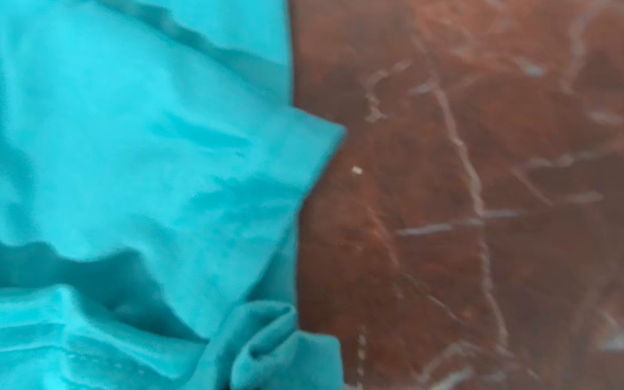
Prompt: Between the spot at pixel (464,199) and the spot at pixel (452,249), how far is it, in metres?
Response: Around 0.012 m.

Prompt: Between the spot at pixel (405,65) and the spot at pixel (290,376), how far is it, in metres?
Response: Around 0.082 m.

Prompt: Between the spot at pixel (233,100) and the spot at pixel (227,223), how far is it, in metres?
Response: Around 0.031 m.

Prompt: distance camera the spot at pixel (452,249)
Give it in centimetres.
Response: Around 10.6 cm.

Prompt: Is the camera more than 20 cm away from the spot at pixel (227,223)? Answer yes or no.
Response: No.

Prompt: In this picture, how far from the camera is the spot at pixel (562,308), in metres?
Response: Around 0.105 m.

